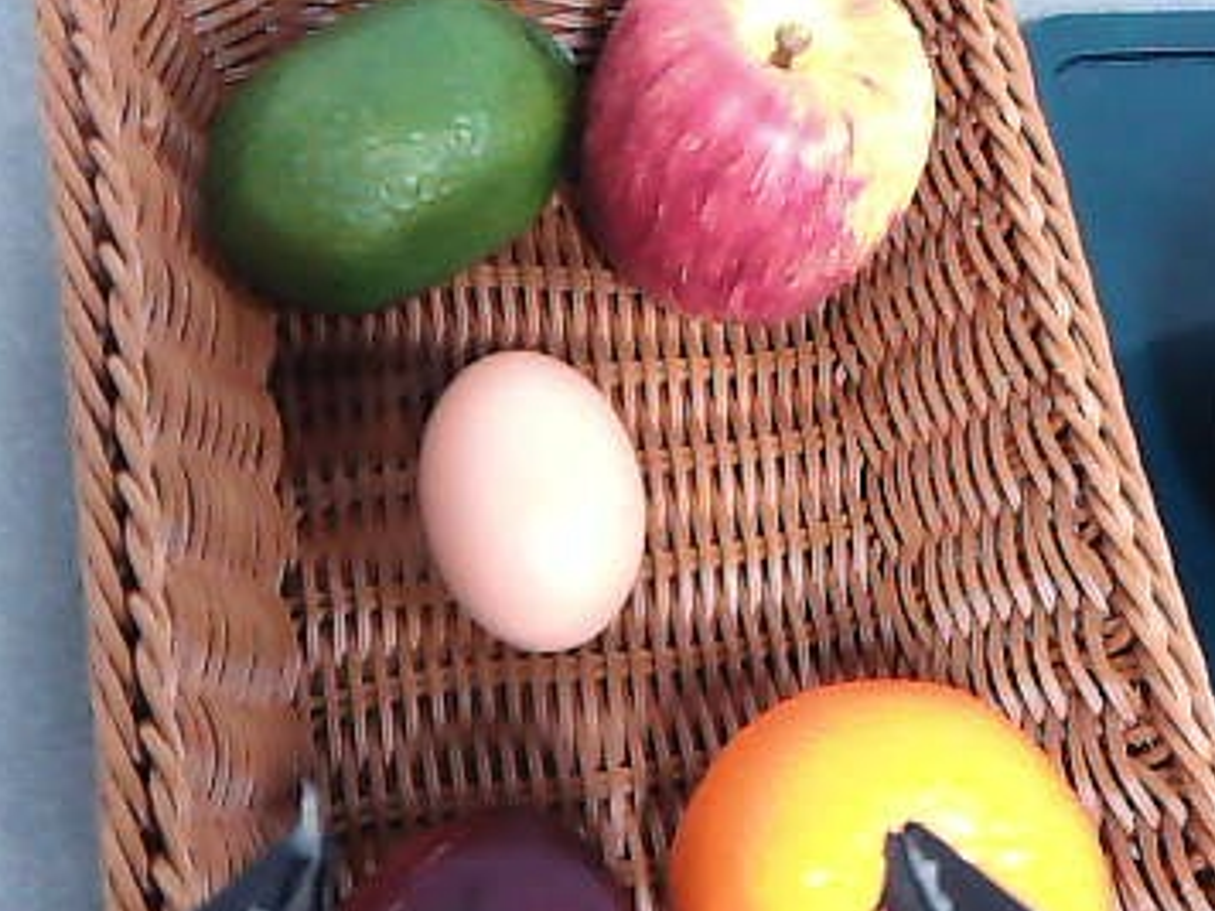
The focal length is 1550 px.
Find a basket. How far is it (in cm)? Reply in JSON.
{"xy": [895, 479], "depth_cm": 34.4}
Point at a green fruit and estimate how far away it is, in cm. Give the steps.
Pixel: (394, 148)
Opposite edges: (218, 247), (566, 51)
Size in the image = sqrt((566 - 218)**2 + (247 - 51)**2) = 399 px
Physical size ~ 8.1 cm
Distance = focal length * physical size / size in the image = 1550 * 8.1 / 399 = 31.5 cm
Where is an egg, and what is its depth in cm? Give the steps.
Pixel: (530, 472)
Opposite edges: (532, 353), (532, 649)
Size in the image = 649 - 353 = 296 px
Physical size ~ 5.8 cm
Distance = focal length * physical size / size in the image = 1550 * 5.8 / 296 = 30.4 cm
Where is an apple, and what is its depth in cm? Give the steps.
Pixel: (759, 93)
Opposite edges: (594, 73), (913, 195)
Size in the image = sqrt((913 - 594)**2 + (195 - 73)**2) = 342 px
Physical size ~ 6.8 cm
Distance = focal length * physical size / size in the image = 1550 * 6.8 / 342 = 30.8 cm
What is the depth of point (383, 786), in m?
0.31
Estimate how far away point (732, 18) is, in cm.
29.9
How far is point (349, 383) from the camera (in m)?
0.33
